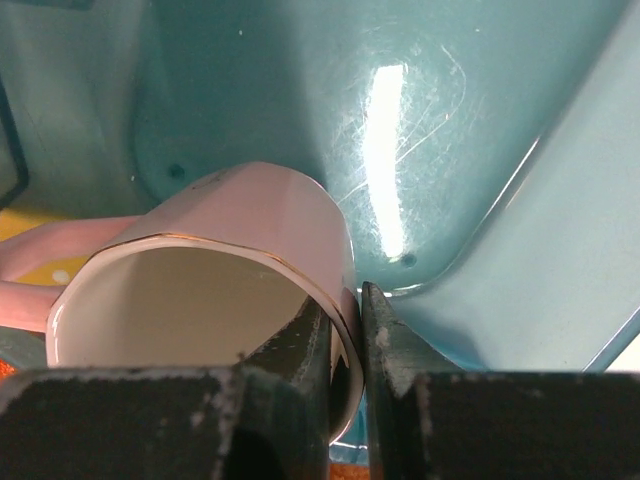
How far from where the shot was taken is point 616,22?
188 millimetres

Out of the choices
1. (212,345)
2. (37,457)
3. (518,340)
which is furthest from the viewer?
(518,340)

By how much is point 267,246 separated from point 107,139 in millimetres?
130

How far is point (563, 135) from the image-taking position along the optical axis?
8.18 inches

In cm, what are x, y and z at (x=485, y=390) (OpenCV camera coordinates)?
(1.3, 1.2, 3.2)

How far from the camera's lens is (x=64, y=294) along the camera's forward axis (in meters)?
0.114

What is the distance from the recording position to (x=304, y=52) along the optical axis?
0.190 meters

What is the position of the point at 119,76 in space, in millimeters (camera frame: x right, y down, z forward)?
(-85, -70, 189)

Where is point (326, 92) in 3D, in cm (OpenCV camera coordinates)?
(0.3, -6.8, 19.7)

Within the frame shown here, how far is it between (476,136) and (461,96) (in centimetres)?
2.1

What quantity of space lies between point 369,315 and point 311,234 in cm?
3.3

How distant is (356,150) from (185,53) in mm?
87

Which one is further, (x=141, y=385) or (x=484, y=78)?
(x=484, y=78)

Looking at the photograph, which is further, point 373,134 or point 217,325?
point 373,134

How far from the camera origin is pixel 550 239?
0.764 feet

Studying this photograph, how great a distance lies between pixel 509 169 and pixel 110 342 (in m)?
0.193

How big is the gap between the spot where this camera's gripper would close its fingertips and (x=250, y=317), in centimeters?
4.0

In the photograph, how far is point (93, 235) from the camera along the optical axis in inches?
5.76

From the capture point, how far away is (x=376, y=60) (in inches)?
7.56

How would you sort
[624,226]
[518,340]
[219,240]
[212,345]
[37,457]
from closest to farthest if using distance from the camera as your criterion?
[37,457], [219,240], [212,345], [624,226], [518,340]

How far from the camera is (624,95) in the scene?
201 mm

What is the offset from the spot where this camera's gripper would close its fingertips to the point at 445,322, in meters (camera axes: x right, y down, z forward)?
(0.066, 0.032, 0.105)

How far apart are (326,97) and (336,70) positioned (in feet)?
0.041

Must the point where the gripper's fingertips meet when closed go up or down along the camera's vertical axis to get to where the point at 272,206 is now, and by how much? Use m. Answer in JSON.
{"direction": "up", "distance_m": 0.028}

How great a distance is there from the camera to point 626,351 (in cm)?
27.1

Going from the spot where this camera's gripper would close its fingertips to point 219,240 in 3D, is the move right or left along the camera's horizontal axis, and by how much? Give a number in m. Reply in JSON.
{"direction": "left", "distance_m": 0.034}

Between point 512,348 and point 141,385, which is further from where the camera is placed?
point 512,348
